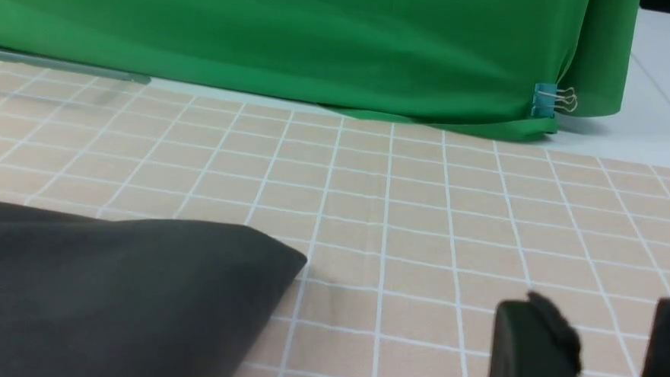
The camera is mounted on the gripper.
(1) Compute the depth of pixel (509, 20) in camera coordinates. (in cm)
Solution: 58.9 cm.
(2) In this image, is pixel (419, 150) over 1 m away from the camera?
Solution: No.
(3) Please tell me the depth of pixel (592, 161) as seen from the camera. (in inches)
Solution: 22.4 in.
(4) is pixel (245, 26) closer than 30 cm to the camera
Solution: No.
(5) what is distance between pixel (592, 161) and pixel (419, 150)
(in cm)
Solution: 14.4 cm.
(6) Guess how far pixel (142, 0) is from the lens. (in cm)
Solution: 63.7 cm.
